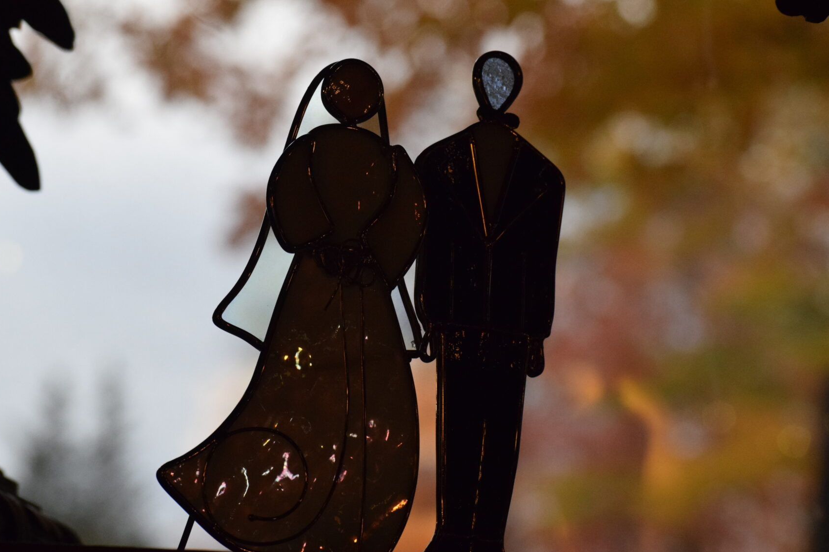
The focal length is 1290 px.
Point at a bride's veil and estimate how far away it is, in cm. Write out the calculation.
Position in the image: (276, 261)
Edge pixels: (262, 348), (335, 65)
Span in pixels = sqrt((335 - 262)**2 + (348 - 65)**2) = 292 px
Actual span ~ 11.2 cm
Depth = focal length * actual span / span in pixels = 1290 * 11.2 / 292 = 49.5 cm
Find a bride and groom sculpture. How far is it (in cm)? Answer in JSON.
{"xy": [353, 336], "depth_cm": 48.3}
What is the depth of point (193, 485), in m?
0.456
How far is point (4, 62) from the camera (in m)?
0.579
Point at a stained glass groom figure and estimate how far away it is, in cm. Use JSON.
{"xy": [483, 306], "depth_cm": 49.4}
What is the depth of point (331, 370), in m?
0.478
